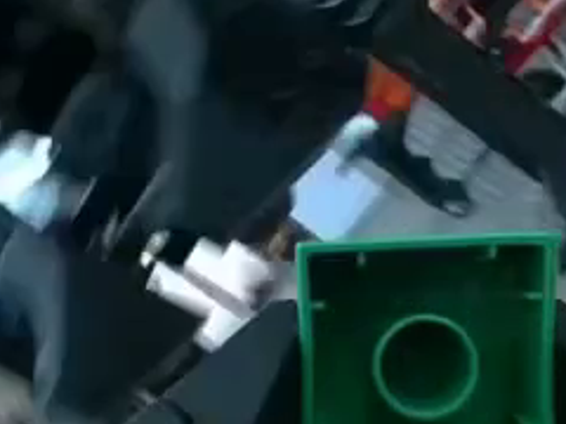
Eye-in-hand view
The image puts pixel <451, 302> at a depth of 9.9 centimetres.
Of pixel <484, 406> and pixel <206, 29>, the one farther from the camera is pixel <206, 29>.
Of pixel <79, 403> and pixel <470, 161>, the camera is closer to pixel <79, 403>.
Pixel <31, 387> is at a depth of 23.5 centimetres.
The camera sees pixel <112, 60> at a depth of 22.6 centimetres.
